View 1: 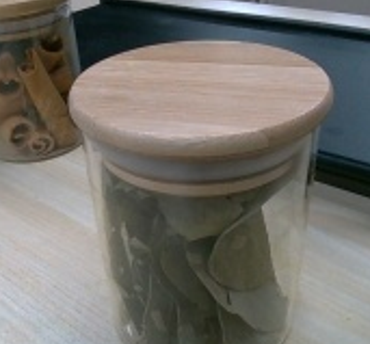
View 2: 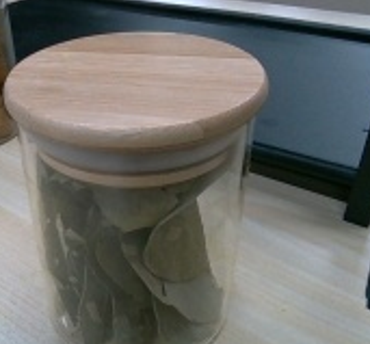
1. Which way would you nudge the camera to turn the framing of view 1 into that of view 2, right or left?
right
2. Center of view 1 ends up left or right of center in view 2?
left
